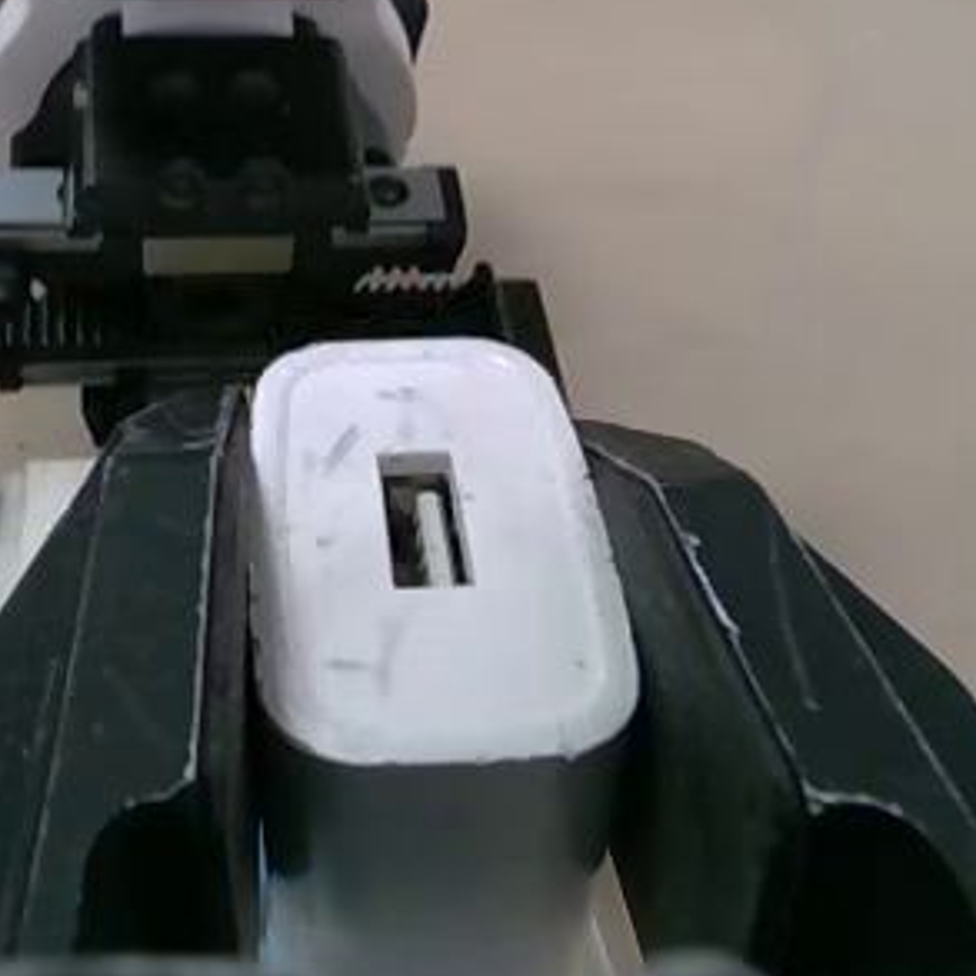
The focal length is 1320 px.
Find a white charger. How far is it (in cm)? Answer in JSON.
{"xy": [398, 561], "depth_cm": 8.2}
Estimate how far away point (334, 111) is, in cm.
17.2
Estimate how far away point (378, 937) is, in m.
0.08
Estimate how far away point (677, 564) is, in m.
0.07
